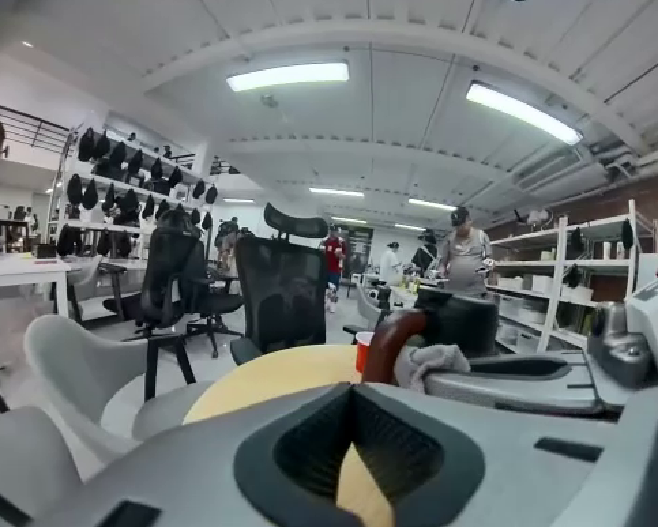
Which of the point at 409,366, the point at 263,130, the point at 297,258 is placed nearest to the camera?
the point at 409,366

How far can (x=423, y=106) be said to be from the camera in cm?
196.9

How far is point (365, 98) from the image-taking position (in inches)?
82.28

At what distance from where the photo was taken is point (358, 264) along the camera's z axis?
5.223 m

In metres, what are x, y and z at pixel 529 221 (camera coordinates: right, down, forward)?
(3.041, -0.736, 2.318)

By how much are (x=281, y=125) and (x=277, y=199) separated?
93.60 inches

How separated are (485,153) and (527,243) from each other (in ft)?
5.166

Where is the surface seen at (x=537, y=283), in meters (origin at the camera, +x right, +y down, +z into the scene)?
(2.783, 0.212, 1.961)

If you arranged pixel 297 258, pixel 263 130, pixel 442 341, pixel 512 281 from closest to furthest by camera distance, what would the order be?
1. pixel 442 341
2. pixel 297 258
3. pixel 512 281
4. pixel 263 130

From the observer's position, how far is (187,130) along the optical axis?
2.621m

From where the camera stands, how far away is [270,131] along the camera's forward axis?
3.114 metres

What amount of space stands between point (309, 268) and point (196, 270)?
3.984ft

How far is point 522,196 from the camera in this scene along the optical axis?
2.884 m

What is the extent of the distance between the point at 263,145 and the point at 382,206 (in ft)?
9.627

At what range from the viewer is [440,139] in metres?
2.470

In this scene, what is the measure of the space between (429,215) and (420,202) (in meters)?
0.820

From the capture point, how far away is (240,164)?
4.072 meters

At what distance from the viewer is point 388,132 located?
8.774ft

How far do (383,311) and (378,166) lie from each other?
315.6 cm

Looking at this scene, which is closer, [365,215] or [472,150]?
[472,150]

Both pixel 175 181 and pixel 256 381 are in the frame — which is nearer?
pixel 256 381

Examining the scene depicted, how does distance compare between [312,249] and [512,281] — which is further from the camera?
[512,281]

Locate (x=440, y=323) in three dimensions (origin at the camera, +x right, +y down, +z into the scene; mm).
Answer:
(99, 52, 161)
